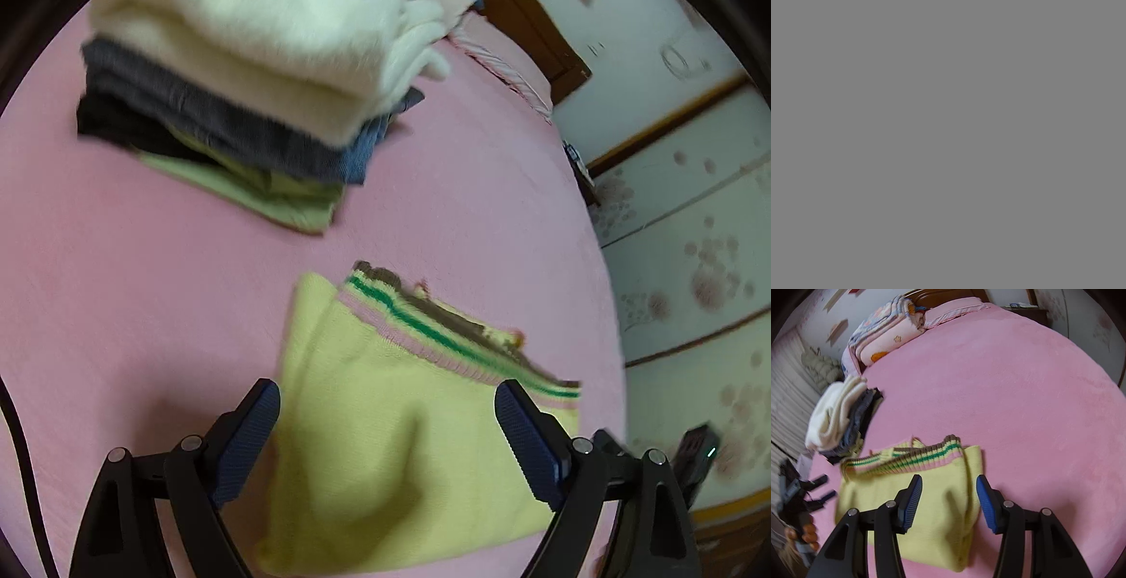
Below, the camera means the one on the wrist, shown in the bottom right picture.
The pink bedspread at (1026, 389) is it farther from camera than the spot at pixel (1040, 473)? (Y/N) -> Y
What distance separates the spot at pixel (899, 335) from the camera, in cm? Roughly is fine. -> 78
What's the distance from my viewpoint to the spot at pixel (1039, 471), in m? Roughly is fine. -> 0.14
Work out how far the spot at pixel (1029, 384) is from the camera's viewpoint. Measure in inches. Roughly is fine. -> 8
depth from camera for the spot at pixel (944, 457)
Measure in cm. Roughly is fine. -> 19
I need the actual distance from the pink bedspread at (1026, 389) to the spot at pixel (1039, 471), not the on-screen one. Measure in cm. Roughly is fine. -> 15
